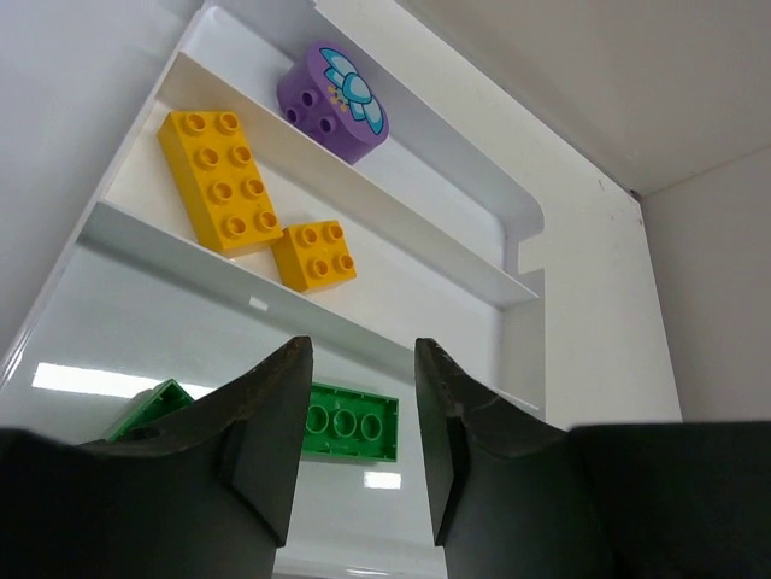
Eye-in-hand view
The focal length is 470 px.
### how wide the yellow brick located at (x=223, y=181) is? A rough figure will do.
0.04 m

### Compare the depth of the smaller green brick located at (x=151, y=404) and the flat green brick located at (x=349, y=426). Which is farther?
the flat green brick

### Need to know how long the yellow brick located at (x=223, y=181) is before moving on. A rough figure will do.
0.06 m

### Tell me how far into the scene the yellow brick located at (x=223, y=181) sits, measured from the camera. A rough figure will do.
0.20 m

